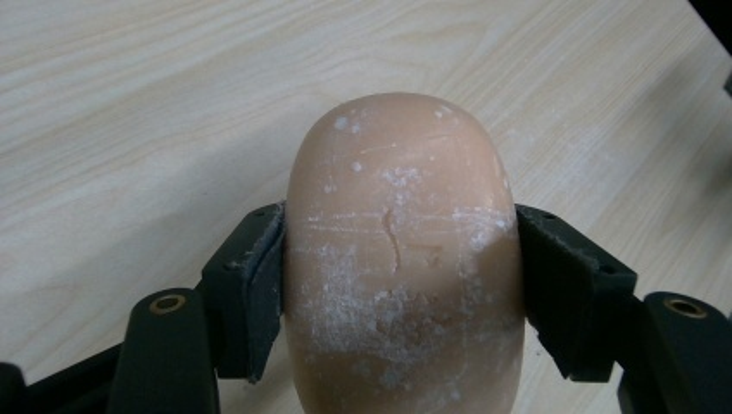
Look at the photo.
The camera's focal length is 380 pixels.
- camera-to-soap bar at (403, 259) distance (m): 0.076
- the surface at (517, 273) camera range (m): 0.082
- the surface at (289, 43) distance to camera (m): 0.182
- the surface at (125, 16) depth (m): 0.157
- depth at the surface at (144, 133) (m): 0.148
